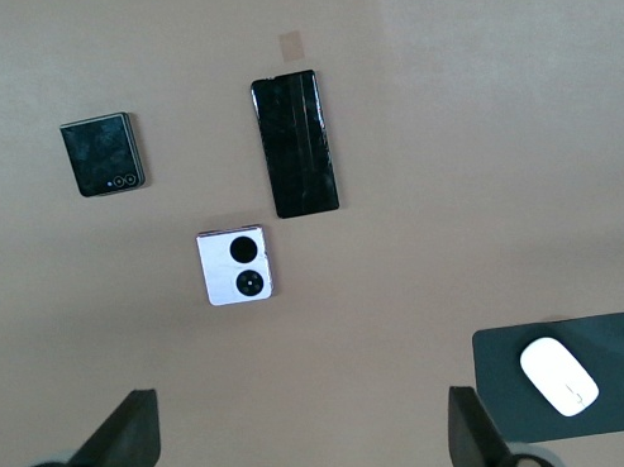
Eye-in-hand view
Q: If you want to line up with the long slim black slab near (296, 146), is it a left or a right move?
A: That's left.
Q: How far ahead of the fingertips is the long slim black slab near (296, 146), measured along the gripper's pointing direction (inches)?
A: Looks like 15.4 inches.
